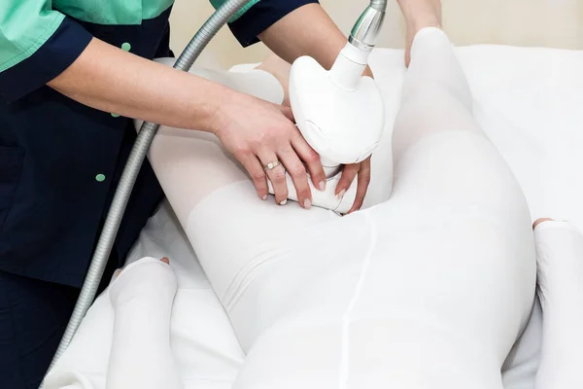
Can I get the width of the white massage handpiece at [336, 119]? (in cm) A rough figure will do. approx. 11 centimeters
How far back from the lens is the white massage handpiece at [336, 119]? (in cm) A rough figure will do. approx. 129 centimeters
